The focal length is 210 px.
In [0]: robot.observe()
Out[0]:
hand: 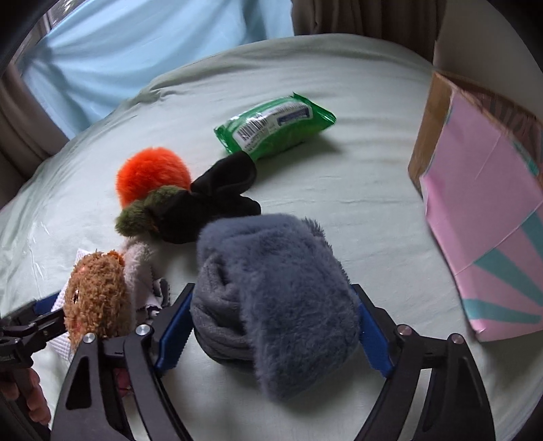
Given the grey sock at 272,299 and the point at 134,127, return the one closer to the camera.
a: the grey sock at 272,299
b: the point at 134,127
a
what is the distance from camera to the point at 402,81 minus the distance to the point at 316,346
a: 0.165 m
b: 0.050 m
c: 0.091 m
a
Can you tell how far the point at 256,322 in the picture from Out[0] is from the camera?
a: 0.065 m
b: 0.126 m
a
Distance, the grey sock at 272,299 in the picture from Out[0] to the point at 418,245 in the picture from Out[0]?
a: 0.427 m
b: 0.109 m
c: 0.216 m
b
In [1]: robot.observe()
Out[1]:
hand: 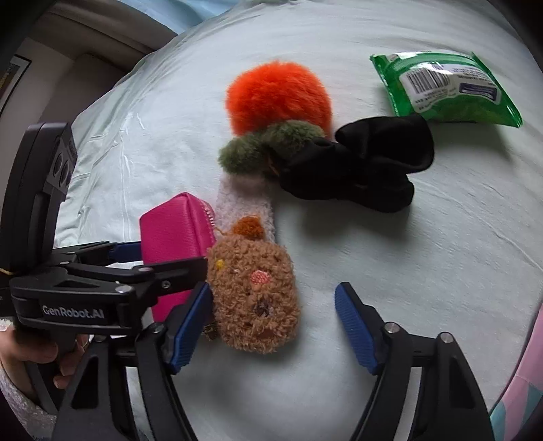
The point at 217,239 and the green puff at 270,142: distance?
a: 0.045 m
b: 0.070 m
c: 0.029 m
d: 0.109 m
b
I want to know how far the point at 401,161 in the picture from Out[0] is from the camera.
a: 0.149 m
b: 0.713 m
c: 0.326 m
a
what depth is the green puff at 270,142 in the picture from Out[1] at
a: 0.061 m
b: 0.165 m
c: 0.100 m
c
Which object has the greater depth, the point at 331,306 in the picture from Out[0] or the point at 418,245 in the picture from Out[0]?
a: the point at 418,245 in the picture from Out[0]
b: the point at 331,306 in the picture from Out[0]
a
